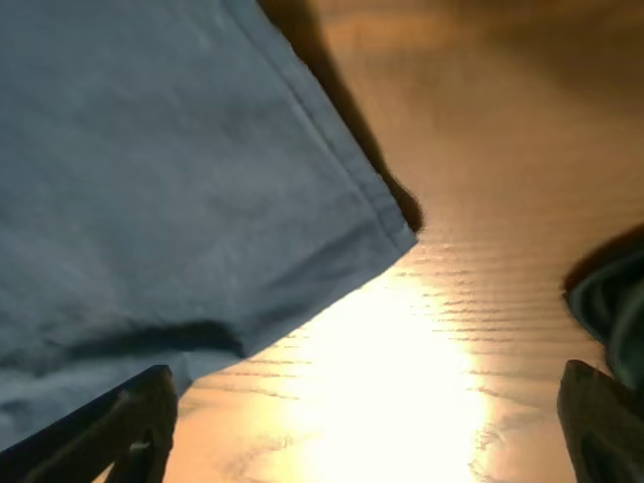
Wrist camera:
Depth-wise, along the approach, the navy cloth near (169, 212) lies in front of the fingers by 146 mm.
Lining my fingers up with the navy cloth near (169, 212) takes a sideways move of 105 mm left.
